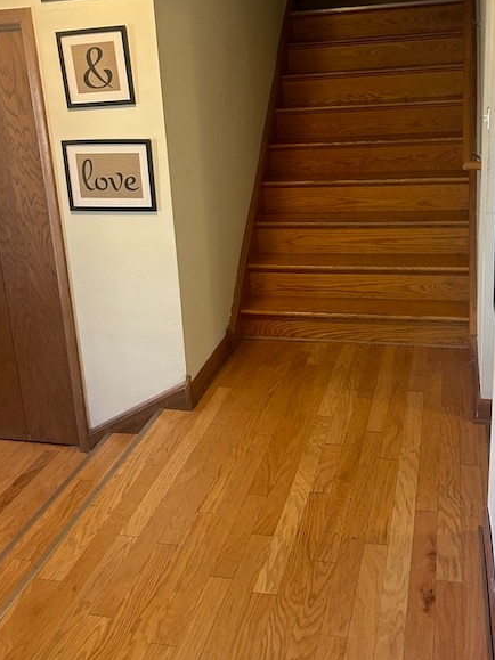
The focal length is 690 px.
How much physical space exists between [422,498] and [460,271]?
1529mm

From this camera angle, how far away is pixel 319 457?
2.55 meters

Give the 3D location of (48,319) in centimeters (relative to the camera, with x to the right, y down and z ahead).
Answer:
(-90, -5, 312)

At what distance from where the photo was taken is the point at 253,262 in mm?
3765

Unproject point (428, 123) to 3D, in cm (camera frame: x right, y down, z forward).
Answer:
(109, -124, 405)

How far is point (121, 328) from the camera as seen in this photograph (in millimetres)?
3012

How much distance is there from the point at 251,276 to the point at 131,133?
4.17 feet

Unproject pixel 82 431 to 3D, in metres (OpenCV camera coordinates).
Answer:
(-0.77, 0.47, 3.26)

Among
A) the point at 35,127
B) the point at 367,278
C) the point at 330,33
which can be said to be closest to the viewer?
the point at 35,127

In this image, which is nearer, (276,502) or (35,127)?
(276,502)

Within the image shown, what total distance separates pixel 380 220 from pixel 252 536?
6.91 feet

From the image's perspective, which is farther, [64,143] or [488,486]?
[64,143]

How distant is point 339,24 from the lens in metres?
4.52

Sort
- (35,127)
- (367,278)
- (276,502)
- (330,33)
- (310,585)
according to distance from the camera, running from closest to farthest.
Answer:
(310,585)
(276,502)
(35,127)
(367,278)
(330,33)

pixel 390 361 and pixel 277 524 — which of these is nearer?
pixel 277 524

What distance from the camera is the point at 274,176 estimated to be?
408 cm

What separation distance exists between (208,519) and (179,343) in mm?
882

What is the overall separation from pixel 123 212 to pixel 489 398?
1.62 meters

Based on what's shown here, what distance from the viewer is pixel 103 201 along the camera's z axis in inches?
110

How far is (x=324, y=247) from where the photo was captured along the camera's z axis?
378cm

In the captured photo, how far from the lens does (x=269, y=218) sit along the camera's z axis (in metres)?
3.91

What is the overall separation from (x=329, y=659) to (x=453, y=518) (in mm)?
664

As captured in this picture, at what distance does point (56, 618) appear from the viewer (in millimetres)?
1920
